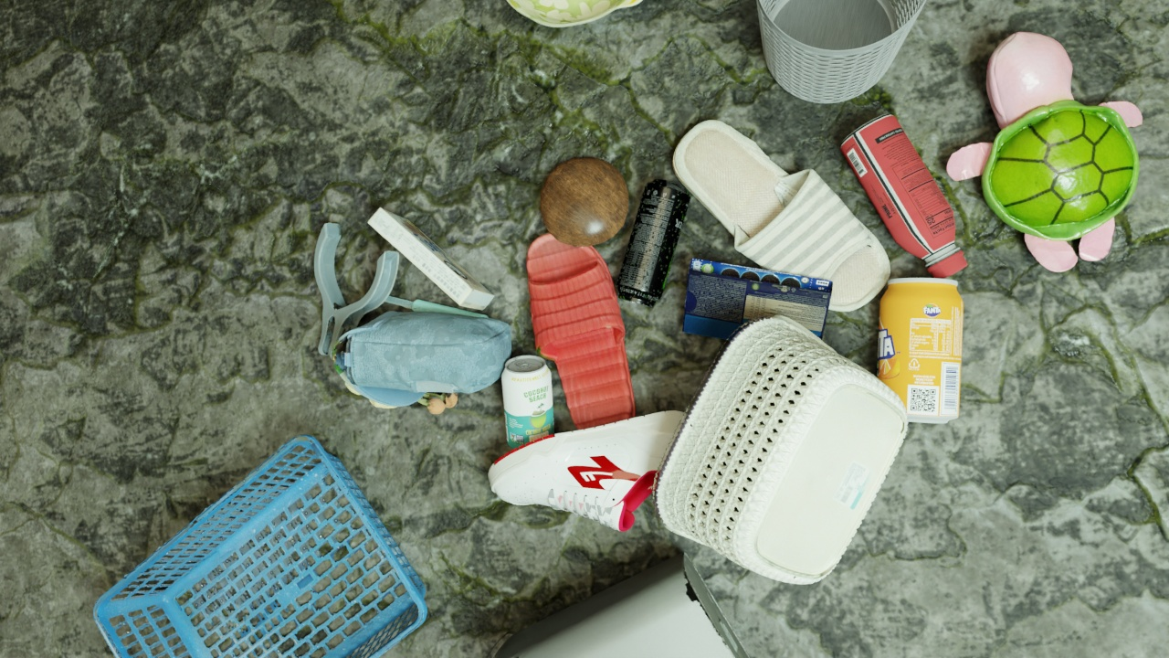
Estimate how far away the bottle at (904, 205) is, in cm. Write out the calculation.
Edges: (864, 124), (953, 274)
True size ≈ 18.1 cm
Size in the image = √((953 - 864)² + (274 - 124)²) = 174 px
Focal length ≈ 840 px
Depth = focal length × true size / size in the image = 840 × 18.1 / 174 = 87.4 cm
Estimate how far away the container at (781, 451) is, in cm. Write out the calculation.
Edges: (833, 349), (728, 559)
True size ≈ 22.8 cm
Size in the image = √((833 - 728)² + (559 - 349)²) = 235 px
Depth = focal length × true size / size in the image = 840 × 22.8 / 235 = 81.5 cm
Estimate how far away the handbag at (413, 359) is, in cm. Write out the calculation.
Edges: (335, 356), (510, 356)
True size ≈ 19.9 cm
Size in the image = 510 - 335 = 175 px
Depth = focal length × true size / size in the image = 840 × 19.9 / 175 = 95.5 cm
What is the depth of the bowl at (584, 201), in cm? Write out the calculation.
Edges: (582, 157), (582, 246)
True size ≈ 10.1 cm
Size in the image = 246 - 157 = 89 px
Depth = focal length × true size / size in the image = 840 × 10.1 / 89 = 95.3 cm
